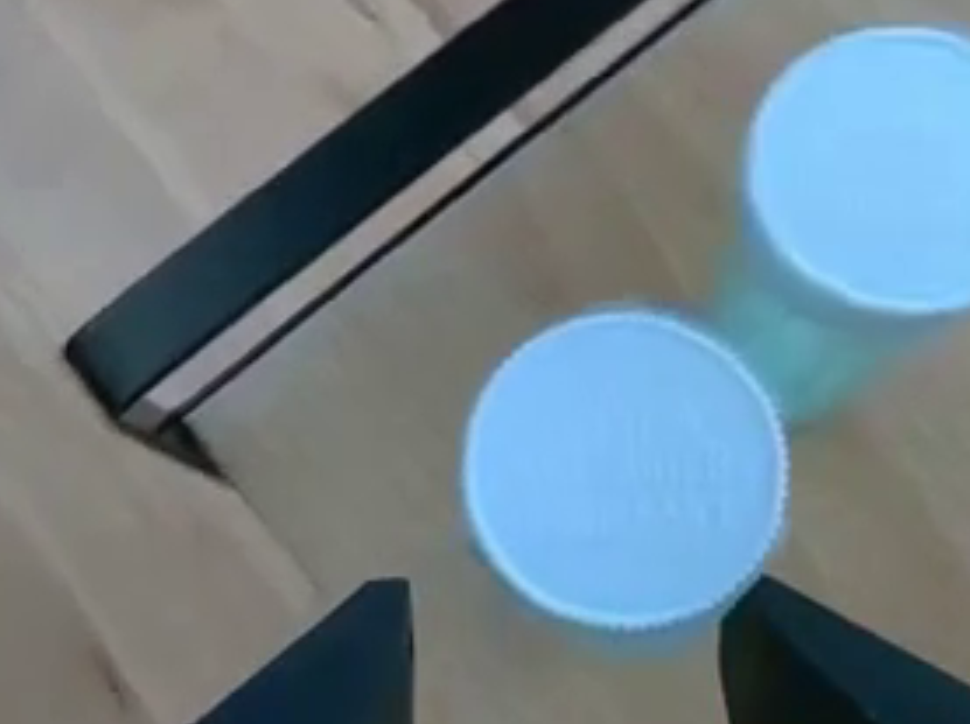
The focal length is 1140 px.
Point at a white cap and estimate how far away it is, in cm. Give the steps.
Location: (625, 470)
Opposite edges: (463, 470), (786, 470)
Span in the image = 786 - 463 = 323 px
True span ≈ 2.5 cm
Depth = focal length × true span / span in the image = 1140 × 2.5 / 323 = 8.8 cm
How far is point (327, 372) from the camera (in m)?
0.16
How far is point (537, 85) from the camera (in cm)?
12.9
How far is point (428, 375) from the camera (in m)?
0.16
